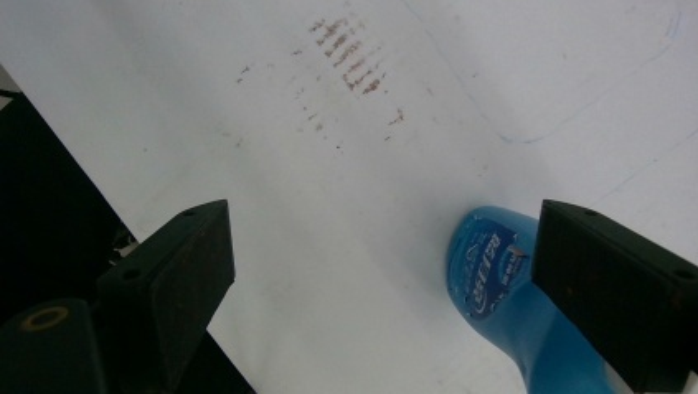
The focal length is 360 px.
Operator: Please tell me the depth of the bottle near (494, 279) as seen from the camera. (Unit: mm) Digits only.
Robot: 217
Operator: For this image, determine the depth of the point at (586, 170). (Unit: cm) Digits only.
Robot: 30.0
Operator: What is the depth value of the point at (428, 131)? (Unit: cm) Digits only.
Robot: 29.7
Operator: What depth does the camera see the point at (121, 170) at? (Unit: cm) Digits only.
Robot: 30.0
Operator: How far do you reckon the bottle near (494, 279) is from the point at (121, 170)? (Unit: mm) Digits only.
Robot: 301
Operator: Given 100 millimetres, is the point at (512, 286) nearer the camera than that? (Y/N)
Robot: N
